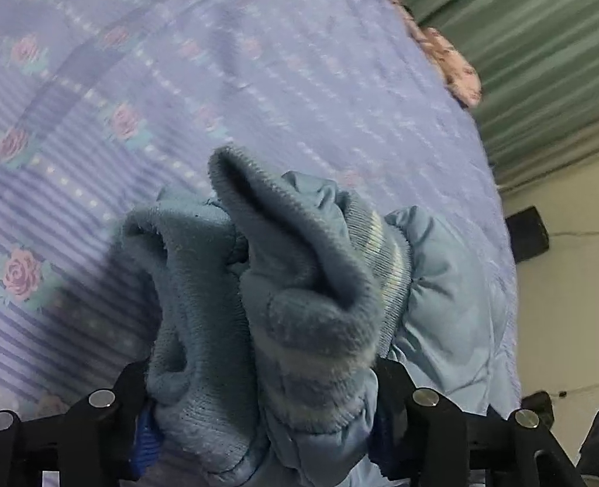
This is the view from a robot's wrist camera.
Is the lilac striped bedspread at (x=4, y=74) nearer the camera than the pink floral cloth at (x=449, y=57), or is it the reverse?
The lilac striped bedspread is nearer the lens.

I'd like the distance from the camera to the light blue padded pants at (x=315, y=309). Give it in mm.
Estimated at 68 millimetres.

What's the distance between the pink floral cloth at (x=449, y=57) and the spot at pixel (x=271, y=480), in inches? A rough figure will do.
They're about 50 inches apart.

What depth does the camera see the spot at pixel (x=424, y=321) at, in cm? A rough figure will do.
The camera is 12 centimetres from the spot at pixel (x=424, y=321).

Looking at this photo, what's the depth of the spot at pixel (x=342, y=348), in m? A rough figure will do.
0.07 metres, roughly.

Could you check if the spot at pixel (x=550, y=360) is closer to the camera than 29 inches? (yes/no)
no

